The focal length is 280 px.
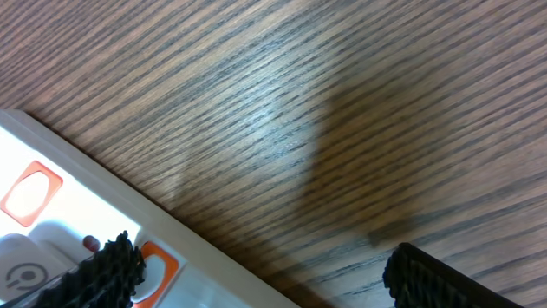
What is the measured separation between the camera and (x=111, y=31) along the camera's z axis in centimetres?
11.5

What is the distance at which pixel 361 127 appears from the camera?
105 mm

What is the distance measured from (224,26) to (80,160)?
0.268ft

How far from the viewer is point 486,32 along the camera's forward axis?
0.095 meters

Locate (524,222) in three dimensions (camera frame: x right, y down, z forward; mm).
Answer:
(92, 25, 103)

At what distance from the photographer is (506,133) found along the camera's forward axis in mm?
98

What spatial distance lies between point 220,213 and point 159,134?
42 mm

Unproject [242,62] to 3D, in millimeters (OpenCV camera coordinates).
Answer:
(-12, -35, 108)

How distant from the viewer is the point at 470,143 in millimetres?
100

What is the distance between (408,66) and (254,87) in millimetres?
56

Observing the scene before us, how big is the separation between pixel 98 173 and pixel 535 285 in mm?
176

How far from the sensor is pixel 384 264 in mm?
111

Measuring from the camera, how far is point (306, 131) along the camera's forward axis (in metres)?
0.108

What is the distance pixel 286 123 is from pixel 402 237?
0.063 m

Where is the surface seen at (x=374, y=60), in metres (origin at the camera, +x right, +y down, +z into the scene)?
(0.036, -0.034, 0.101)

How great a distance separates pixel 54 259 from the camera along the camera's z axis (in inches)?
3.48

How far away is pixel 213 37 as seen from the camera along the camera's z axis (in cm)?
10.9

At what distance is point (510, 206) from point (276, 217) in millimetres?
86
